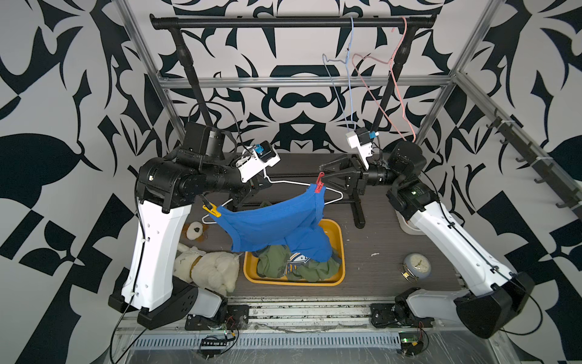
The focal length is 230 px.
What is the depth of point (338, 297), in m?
0.81
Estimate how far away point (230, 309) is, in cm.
76.5
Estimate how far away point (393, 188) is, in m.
0.53
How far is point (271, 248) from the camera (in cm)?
81.5
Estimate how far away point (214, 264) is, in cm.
76.3
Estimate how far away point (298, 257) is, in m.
0.78
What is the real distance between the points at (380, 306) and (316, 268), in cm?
24.7
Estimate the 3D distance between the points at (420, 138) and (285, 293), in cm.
97.6
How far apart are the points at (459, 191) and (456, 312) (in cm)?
61.1
